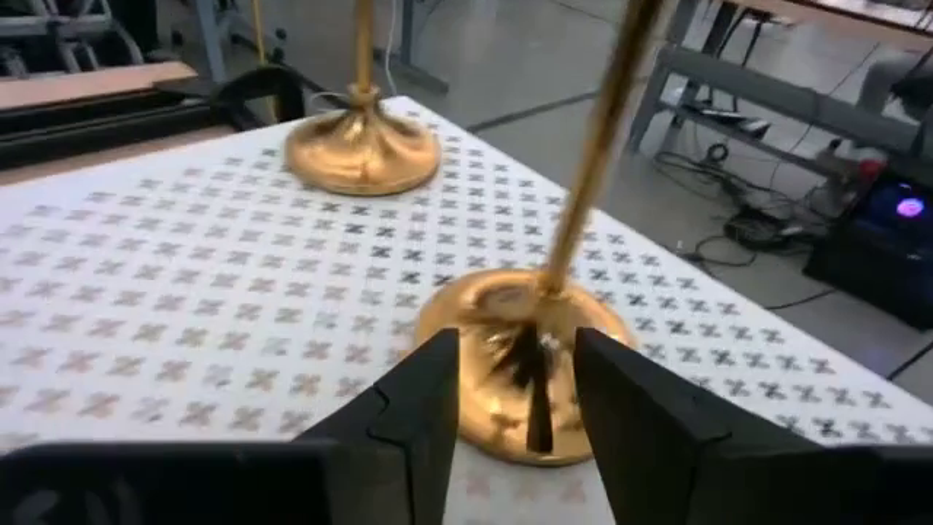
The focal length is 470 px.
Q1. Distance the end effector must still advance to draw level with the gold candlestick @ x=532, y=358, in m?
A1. ~0.010m

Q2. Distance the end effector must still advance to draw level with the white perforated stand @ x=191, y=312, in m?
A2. ~0.023m

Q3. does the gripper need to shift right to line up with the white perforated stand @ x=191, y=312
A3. nope

